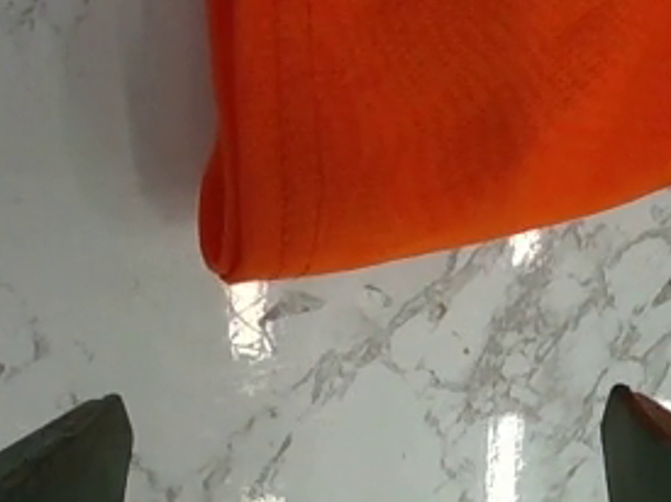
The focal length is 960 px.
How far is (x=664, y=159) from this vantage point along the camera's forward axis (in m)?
0.21

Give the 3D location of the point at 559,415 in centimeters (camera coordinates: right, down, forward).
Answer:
(6.2, 4.6, 26.1)

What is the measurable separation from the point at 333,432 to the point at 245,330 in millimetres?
39

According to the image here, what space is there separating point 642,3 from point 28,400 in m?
0.14

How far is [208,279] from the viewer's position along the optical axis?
0.649 feet

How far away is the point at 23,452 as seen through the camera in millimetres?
118

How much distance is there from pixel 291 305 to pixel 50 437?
9.1 centimetres

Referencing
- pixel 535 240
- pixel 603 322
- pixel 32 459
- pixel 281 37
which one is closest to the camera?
pixel 32 459

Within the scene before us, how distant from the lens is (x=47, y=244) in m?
0.18

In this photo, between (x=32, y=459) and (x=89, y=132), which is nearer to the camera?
(x=32, y=459)

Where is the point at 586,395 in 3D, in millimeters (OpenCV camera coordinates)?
(70, 41, 263)

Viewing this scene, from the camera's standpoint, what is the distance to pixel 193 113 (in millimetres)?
183

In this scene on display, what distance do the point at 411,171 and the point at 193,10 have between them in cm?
4.9

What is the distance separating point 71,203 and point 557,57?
0.09m

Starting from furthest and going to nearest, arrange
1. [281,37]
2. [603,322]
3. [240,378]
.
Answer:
[603,322]
[240,378]
[281,37]

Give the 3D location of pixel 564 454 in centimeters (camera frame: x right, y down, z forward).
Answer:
(6.6, 5.9, 27.0)

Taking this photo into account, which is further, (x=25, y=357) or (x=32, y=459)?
(x=25, y=357)

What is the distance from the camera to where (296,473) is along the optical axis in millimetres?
229

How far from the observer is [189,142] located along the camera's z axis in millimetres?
185

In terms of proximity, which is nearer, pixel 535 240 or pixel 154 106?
pixel 154 106

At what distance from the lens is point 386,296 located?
21.9 centimetres

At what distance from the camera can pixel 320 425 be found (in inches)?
8.90

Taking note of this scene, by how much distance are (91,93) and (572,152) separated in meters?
0.09
